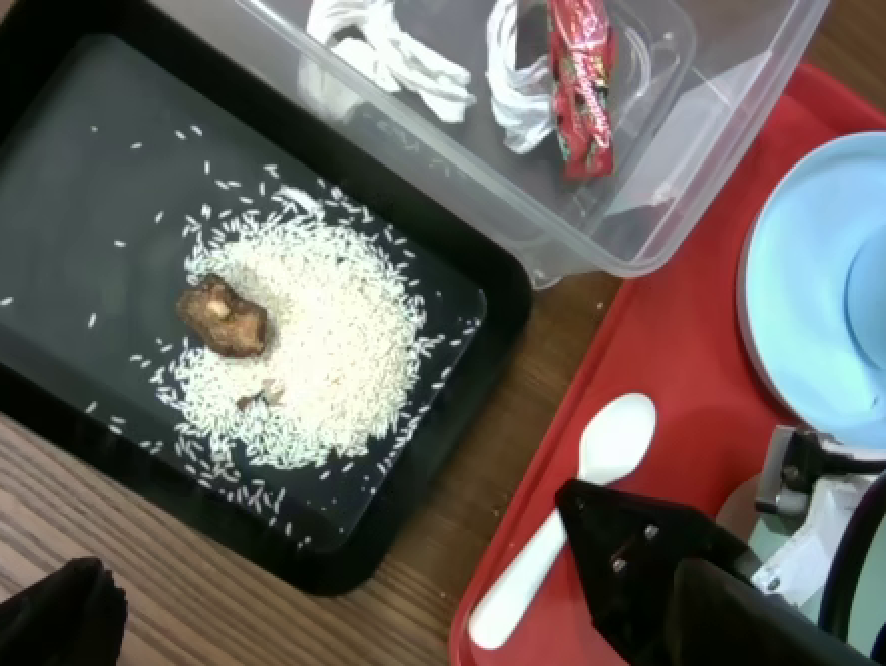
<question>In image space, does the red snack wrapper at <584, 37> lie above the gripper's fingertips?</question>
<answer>Yes.</answer>
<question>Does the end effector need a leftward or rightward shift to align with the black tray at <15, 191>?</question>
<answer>Left.</answer>
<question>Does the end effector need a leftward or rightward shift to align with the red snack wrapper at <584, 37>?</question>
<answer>Right.</answer>
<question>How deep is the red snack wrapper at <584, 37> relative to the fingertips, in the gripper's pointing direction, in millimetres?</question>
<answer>294 mm.</answer>
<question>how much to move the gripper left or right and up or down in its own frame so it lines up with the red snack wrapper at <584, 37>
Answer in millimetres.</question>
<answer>95 mm right; 76 mm up.</answer>
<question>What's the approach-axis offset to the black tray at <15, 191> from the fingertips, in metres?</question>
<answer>0.245 m.</answer>
